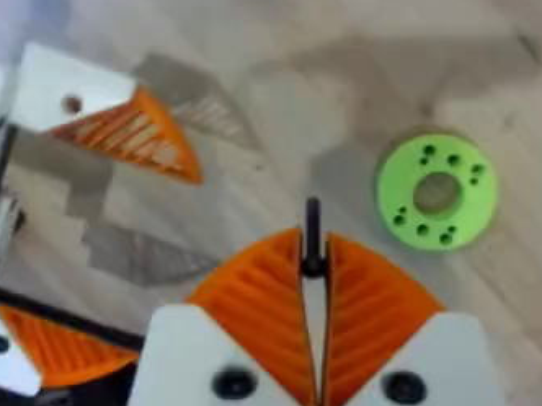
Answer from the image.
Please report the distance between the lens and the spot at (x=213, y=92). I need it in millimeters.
Roughly 453 mm.

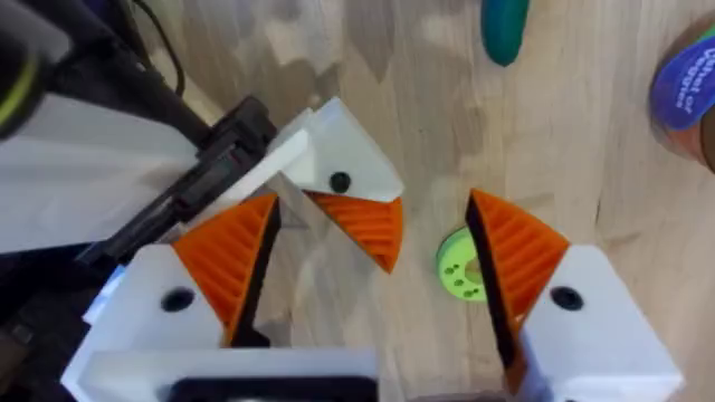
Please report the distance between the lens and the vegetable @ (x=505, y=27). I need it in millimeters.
Roughly 297 mm.

